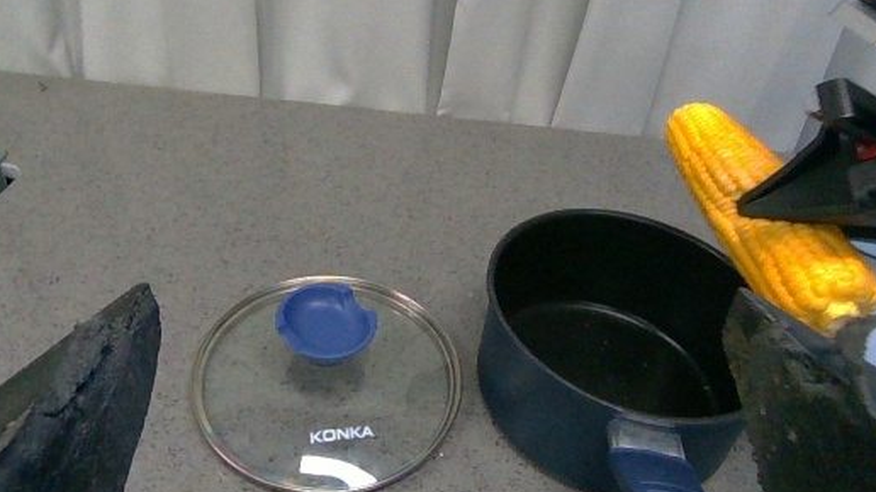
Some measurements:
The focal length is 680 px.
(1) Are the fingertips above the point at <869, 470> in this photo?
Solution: yep
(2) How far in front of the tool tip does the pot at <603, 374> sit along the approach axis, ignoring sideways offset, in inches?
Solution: 9.5 inches
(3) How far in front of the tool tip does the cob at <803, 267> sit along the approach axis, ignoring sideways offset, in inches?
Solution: 5.9 inches
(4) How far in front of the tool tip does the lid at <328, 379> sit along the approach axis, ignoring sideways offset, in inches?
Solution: 9.1 inches
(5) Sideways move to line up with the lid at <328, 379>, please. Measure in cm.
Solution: left: 3.8 centimetres
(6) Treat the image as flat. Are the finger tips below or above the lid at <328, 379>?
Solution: above
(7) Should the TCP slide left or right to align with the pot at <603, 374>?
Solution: right
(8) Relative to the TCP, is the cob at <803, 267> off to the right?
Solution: yep
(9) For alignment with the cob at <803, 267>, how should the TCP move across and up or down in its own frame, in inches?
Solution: right: 6.7 inches, down: 4.1 inches
